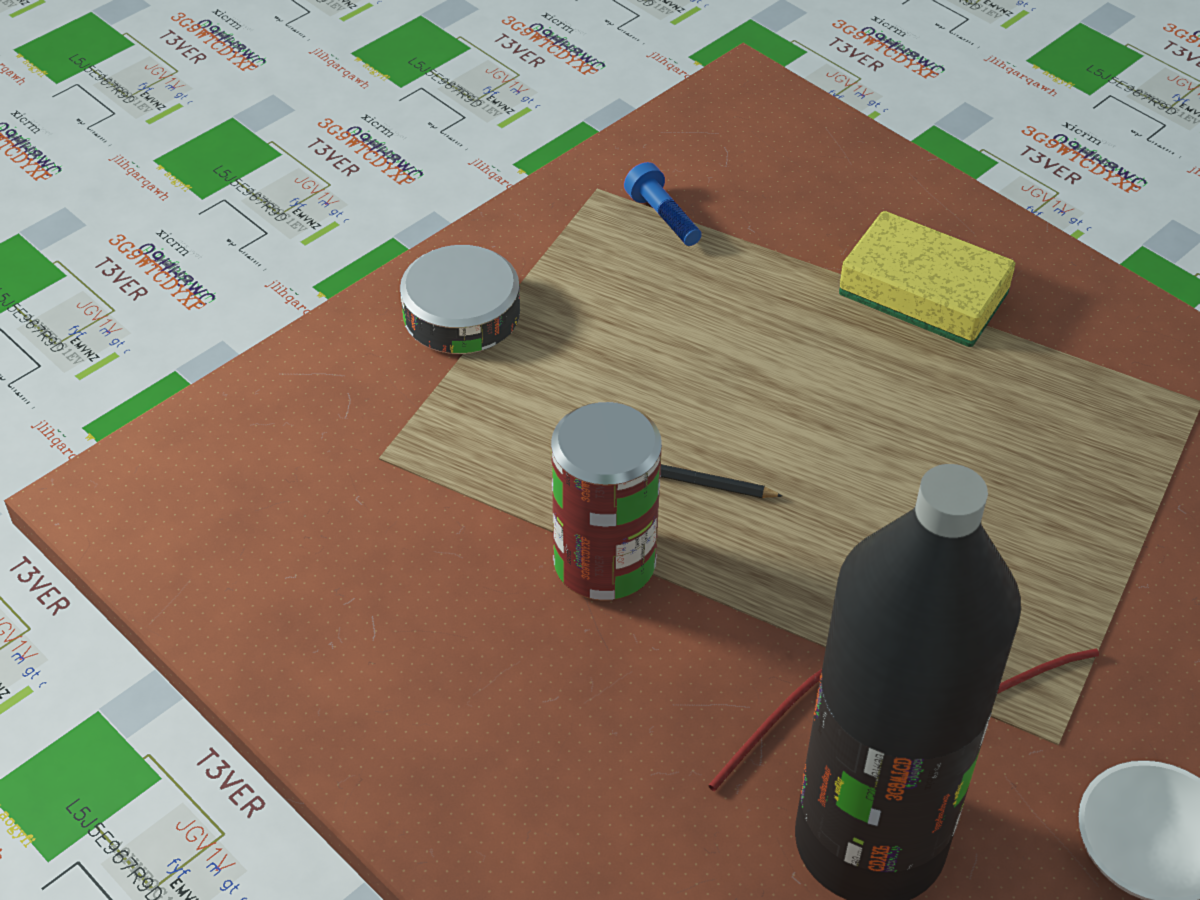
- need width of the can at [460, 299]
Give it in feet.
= 0.3
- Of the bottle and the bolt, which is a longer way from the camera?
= bolt
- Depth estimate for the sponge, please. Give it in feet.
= 4.3
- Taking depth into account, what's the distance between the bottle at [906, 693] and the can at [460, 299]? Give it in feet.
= 1.8
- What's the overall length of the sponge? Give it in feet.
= 0.4
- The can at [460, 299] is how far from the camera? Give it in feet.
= 4.2
